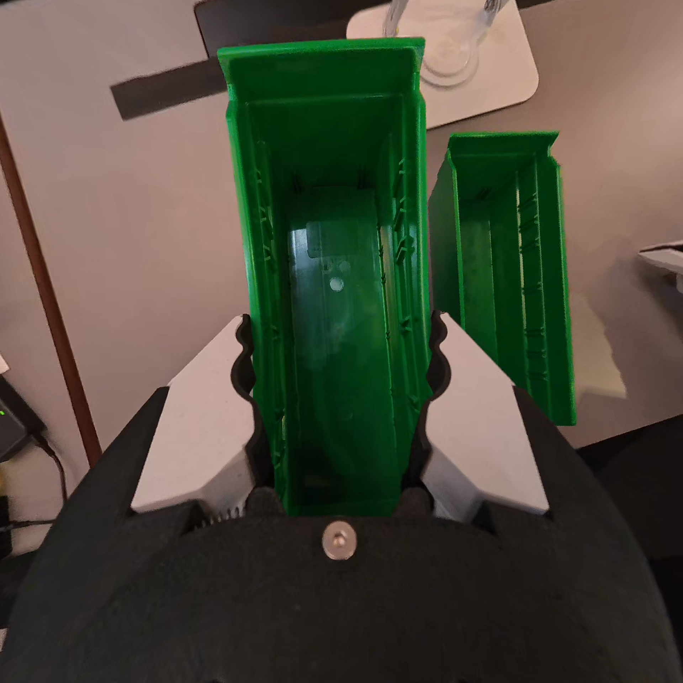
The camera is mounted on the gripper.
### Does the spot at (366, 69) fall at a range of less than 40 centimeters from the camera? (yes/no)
yes

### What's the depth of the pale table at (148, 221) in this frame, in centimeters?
36.3 centimeters

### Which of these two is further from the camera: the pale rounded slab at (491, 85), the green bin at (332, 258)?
the pale rounded slab

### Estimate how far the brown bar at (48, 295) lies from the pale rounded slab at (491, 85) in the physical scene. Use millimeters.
626 millimeters

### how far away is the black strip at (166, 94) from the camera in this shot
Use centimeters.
36.7 centimeters

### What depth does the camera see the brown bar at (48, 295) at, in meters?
0.357 meters

